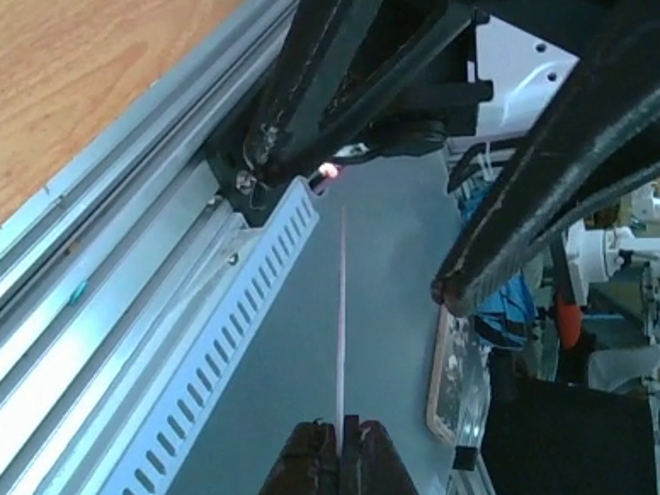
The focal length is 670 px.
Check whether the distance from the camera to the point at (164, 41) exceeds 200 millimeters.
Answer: Yes
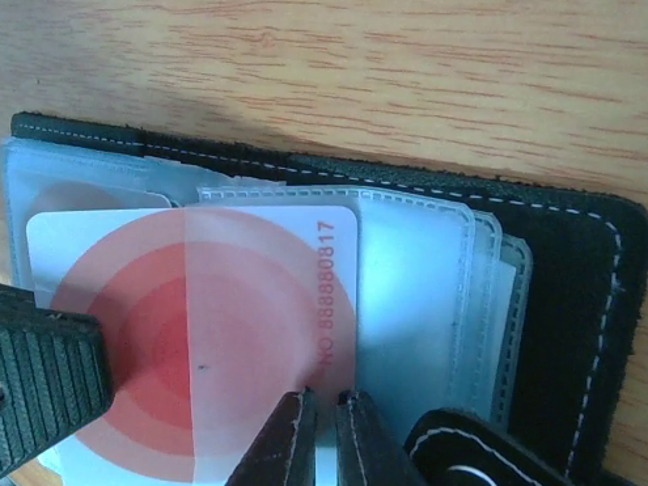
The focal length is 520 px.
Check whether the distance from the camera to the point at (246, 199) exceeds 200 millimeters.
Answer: No
